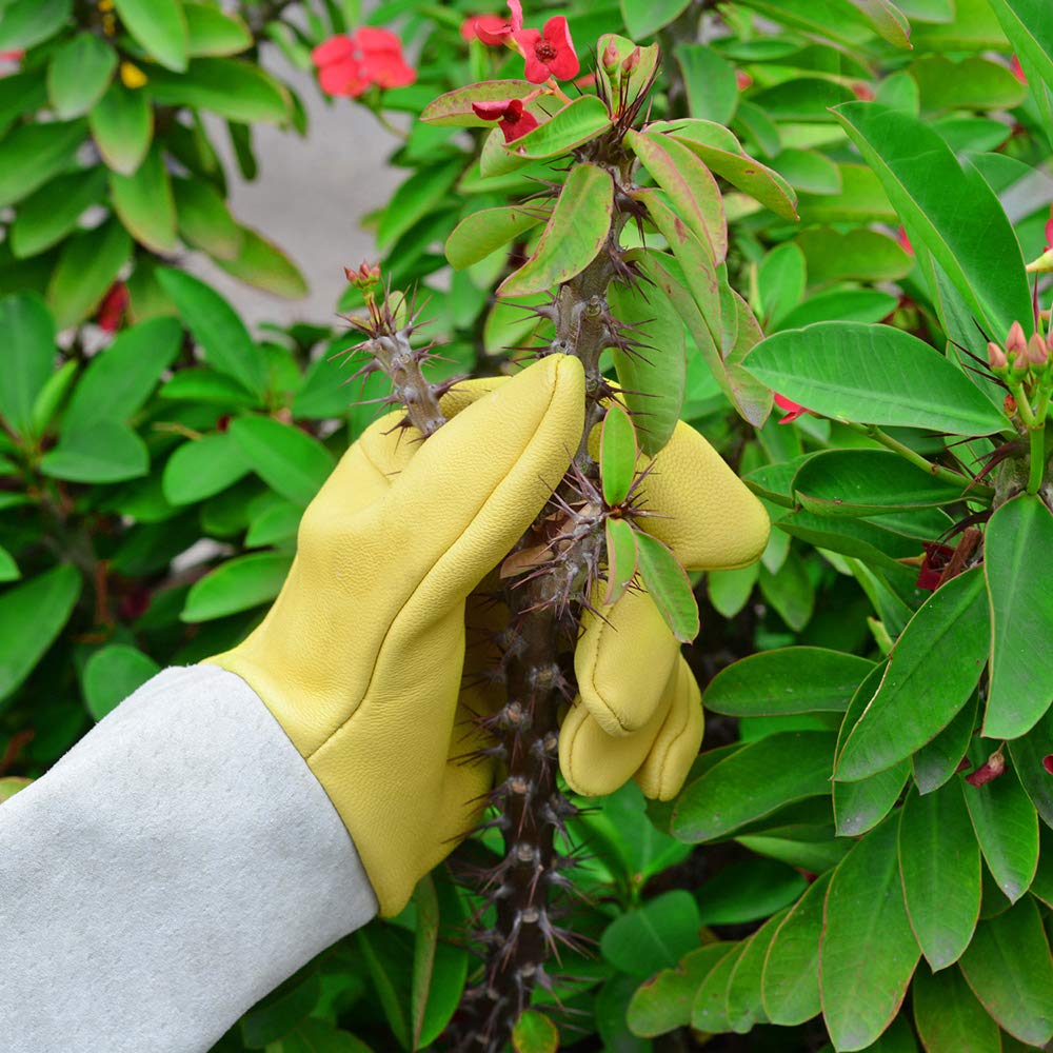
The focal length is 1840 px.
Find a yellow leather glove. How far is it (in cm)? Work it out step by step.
Position in the image: (411, 617)
Edges: (381, 912), (554, 356)
Apparent size = sqrt((554 - 381)^2 + (912 - 356)^2) = 582 px
Physical size ≈ 17.3 cm
Distance = focal length * physical size / apparent size = 1840 * 17.3 / 582 = 54.7 cm
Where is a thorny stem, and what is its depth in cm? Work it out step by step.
Position in the image: (536, 709)
Edges: (492, 1050), (618, 216)
Apparent size = sqrt((618 - 492)^2 + (1050 - 216)^2) = 843 px
Physical size ≈ 26.4 cm
Distance = focal length * physical size / apparent size = 1840 * 26.4 / 843 = 57.6 cm
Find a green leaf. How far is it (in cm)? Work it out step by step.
Position in the image: (873, 379)
Edges: (753, 350), (1004, 417)
Apparent size = sqrt((1004 - 753)^2 + (417 - 350)^2) = 260 px
Physical size ≈ 7.5 cm
Distance = focal length * physical size / apparent size = 1840 * 7.5 / 260 = 53.1 cm
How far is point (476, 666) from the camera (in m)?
0.597
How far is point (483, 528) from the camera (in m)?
0.522
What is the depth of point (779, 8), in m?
0.739
